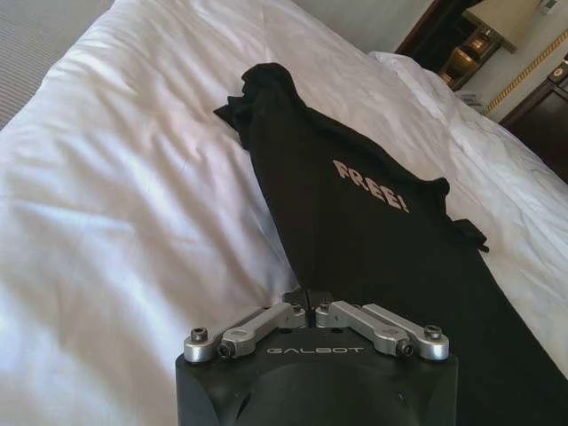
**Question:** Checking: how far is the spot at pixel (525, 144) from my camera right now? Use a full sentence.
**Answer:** The z-distance from the camera to the spot at pixel (525, 144) is 209.9 centimeters.

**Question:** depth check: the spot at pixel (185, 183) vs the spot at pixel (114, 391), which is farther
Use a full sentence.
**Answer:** Between the spot at pixel (185, 183) and the spot at pixel (114, 391), the object deeper in the scene is the spot at pixel (185, 183).

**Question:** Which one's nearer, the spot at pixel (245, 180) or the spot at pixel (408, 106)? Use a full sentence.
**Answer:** Of the spot at pixel (408, 106) and the spot at pixel (245, 180), the one nearer the lens is the spot at pixel (245, 180).

